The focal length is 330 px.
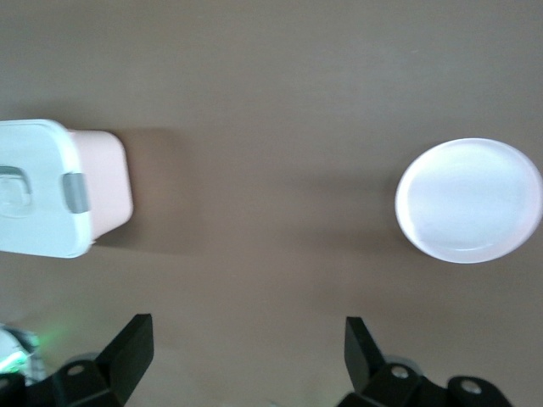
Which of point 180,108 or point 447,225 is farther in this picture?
point 180,108

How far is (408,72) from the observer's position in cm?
46.8

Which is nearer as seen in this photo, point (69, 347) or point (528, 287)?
point (528, 287)

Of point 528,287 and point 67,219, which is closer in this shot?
point 528,287

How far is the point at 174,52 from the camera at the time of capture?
57.7 centimetres

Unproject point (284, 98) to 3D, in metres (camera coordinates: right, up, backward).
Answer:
(0.018, 0.173, -0.534)

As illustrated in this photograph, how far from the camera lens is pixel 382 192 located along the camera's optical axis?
518 millimetres

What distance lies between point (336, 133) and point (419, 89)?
0.435ft

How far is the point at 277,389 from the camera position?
679 millimetres

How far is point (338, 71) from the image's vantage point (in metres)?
0.498

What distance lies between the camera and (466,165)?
468 millimetres

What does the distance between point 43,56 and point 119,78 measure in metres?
0.197

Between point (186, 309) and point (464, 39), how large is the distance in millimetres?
688

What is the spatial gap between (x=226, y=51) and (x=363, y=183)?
1.038 ft

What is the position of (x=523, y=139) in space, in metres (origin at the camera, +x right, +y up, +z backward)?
(0.340, 0.089, -0.441)

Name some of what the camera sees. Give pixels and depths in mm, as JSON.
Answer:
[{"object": "box", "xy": [51, 189], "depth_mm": 536}, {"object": "plate", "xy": [469, 200], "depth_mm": 477}]

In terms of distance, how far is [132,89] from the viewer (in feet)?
2.044

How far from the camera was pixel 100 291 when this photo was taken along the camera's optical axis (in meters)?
0.785
